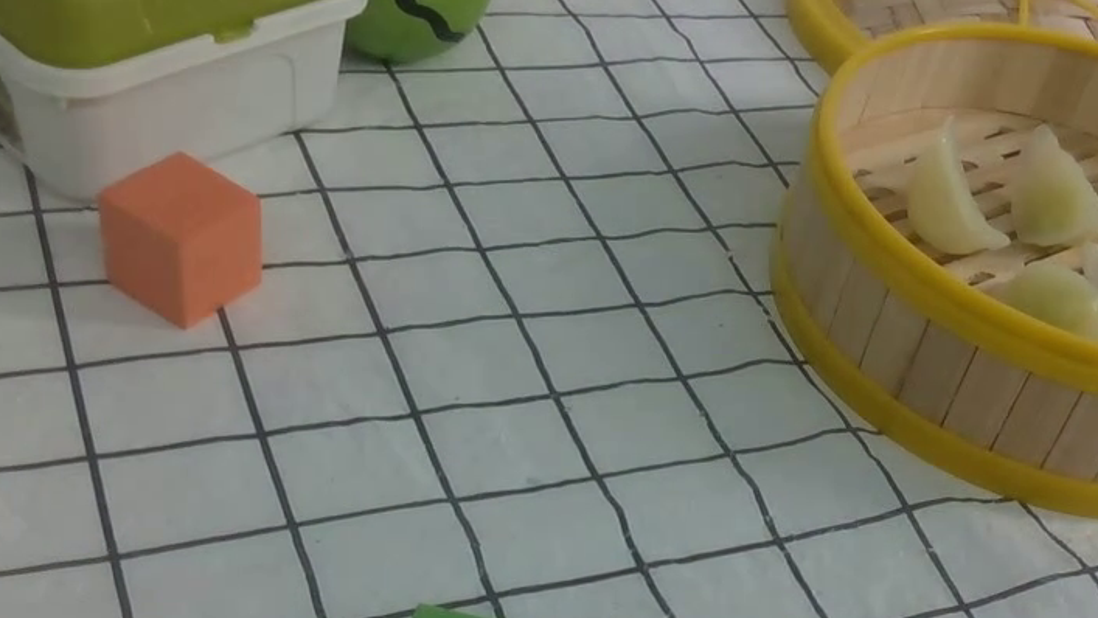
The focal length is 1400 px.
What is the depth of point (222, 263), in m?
0.46
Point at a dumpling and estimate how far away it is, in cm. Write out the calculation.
Position in the image: (1056, 204)
Opposite edges: (1020, 155), (1074, 244)
Size in the image = sqrt((1074 - 1020)^2 + (244 - 155)^2) = 104 px
True size ≈ 4.3 cm
Distance from the camera = focal length * true size / size in the image = 1400 * 4.3 / 104 = 57.9 cm
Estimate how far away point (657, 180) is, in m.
0.61
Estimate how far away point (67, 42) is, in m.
0.44
